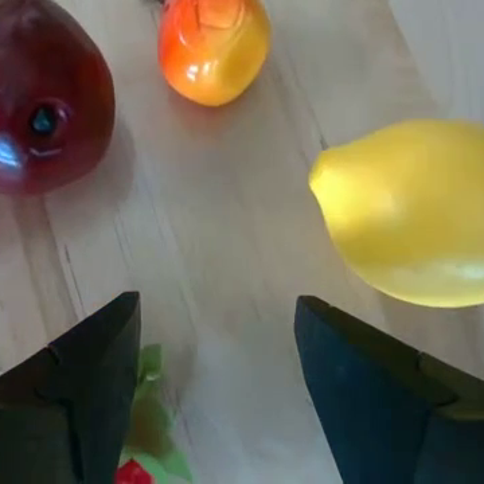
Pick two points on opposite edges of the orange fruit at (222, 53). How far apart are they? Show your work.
Actual size ≈ 3.0 cm
Opposite edges: (157, 53), (266, 53)
Size in the image = 266 - 157 = 109 px
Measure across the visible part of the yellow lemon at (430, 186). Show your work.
Actual size ≈ 4.5 cm
Opposite edges: (410, 120), (468, 305)
Size in the image = √((468 - 410)² + (305 - 120)²) = 194 px
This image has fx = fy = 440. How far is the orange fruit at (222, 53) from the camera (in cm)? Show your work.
Distance from the camera = focal length · actual size / size in the image = 440 · 3.0 / 109 = 12.1 cm
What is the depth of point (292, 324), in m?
0.125
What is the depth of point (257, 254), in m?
0.128
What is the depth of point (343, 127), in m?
0.133
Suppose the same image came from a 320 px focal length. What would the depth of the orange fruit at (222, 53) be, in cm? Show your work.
Distance from the camera = focal length · actual size / size in the image = 320 · 3.0 / 109 = 8.8 cm
